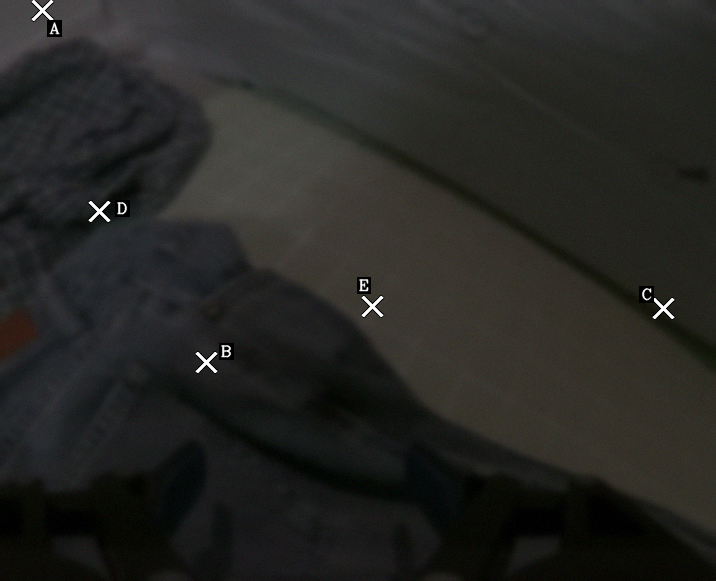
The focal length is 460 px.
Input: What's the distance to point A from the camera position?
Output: 40.7 centimeters
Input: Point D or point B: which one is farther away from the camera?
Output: point D
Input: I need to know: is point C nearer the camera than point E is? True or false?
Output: false
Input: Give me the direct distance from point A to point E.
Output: 58.5 centimeters
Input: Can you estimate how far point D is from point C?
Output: 53.5 centimeters
